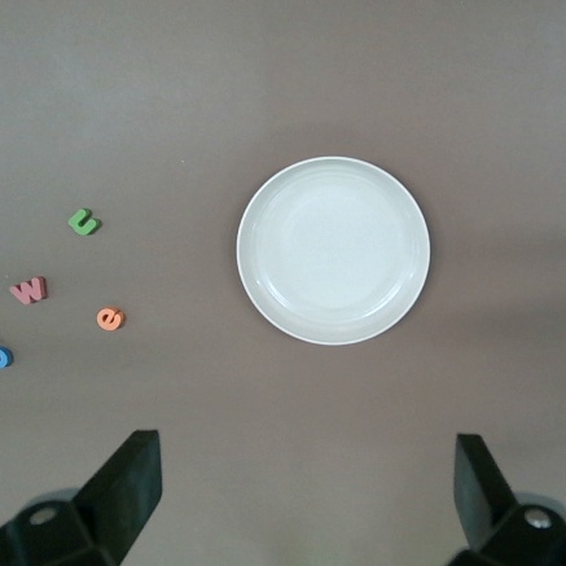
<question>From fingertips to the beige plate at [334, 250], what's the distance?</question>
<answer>~0.380 m</answer>
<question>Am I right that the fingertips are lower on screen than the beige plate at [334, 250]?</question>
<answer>yes</answer>
